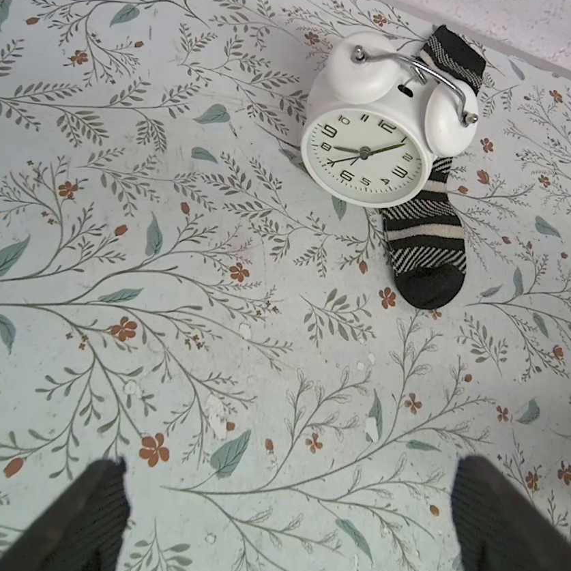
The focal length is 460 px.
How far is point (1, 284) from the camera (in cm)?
29.9
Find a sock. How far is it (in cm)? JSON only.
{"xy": [421, 224], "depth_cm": 40.8}
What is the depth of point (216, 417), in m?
0.310
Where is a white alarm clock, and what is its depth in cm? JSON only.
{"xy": [389, 114], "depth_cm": 31.1}
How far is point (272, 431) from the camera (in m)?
0.318
